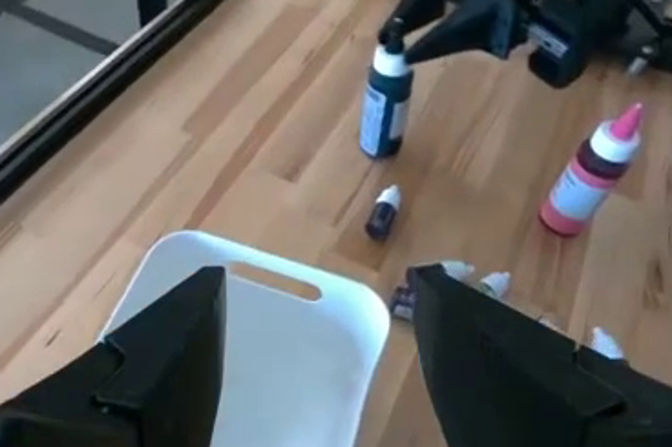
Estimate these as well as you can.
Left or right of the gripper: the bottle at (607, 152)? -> Hmm, right.
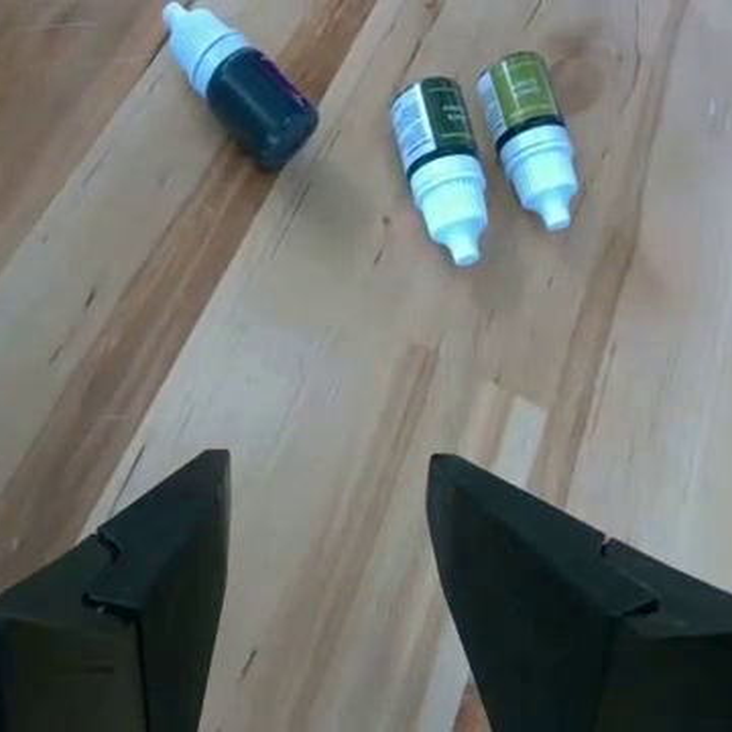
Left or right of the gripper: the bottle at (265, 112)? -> Hmm, left.
